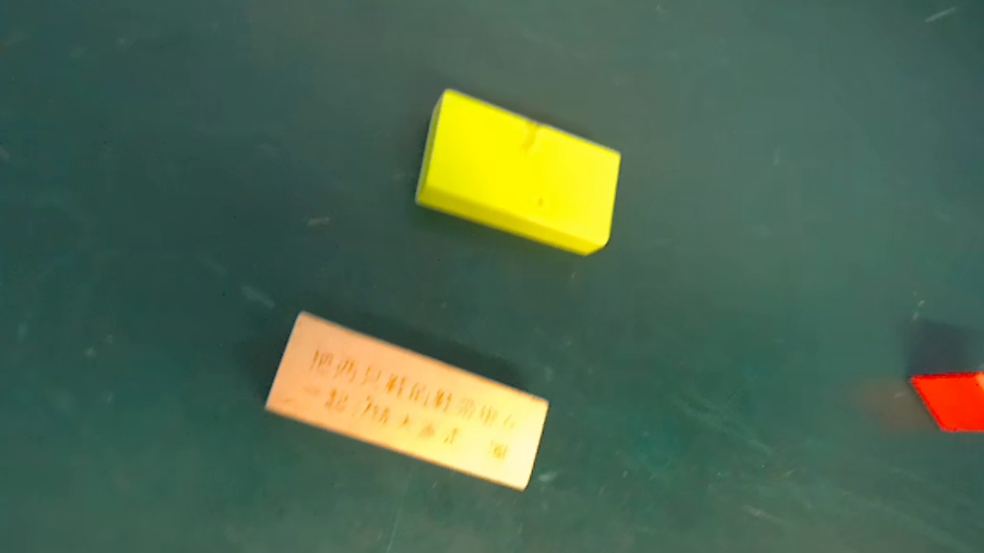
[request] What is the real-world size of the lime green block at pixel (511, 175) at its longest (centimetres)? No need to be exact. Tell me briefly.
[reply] 6 cm.
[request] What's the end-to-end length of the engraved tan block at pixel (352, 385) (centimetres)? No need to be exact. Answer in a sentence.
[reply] It comes to about 7 cm.
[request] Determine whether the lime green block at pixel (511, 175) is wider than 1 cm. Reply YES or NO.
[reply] YES.
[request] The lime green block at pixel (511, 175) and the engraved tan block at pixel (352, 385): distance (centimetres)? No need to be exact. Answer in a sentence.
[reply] I get 7 cm.
